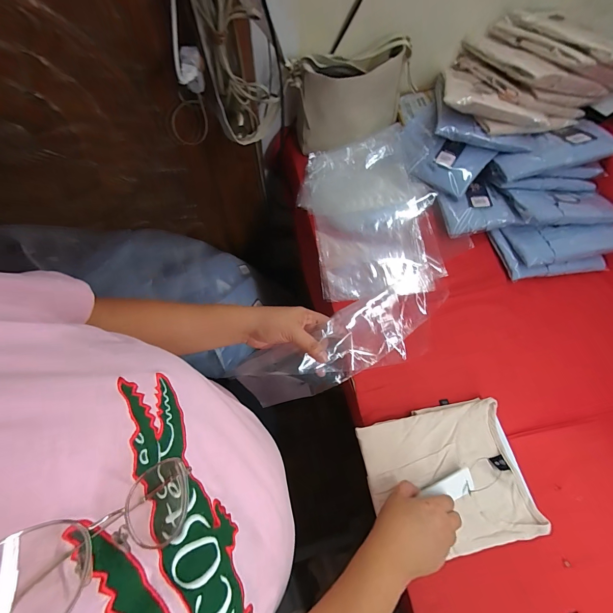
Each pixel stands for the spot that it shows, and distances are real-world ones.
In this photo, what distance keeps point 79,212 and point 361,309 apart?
76.1 cm

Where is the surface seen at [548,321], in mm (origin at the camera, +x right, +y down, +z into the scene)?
(500, 31, 638)

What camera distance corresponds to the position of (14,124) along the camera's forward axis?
1.914 feet

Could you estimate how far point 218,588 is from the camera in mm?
193

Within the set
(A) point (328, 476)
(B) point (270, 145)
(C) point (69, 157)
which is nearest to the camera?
(C) point (69, 157)

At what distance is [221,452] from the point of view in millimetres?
273

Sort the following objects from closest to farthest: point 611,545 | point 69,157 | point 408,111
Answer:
point 611,545 < point 69,157 < point 408,111

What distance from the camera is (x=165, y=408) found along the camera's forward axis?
0.769 ft

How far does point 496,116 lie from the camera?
663mm

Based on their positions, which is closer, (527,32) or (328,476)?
(527,32)

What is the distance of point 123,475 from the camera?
0.189 meters

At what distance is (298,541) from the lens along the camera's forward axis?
109.1 centimetres

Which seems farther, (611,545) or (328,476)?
(328,476)

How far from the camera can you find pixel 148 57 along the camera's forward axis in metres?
0.582

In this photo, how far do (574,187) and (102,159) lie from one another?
1.060 meters

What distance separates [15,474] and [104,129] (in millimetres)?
727

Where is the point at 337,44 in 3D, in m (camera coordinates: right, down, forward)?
(0.072, -0.607, 0.715)

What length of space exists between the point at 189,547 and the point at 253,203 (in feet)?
2.963

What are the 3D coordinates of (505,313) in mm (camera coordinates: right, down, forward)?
(418, 16, 649)

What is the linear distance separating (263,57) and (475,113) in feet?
1.579

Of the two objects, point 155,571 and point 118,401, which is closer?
point 155,571

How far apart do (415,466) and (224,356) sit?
59.3cm

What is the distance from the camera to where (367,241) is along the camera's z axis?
2.378 ft
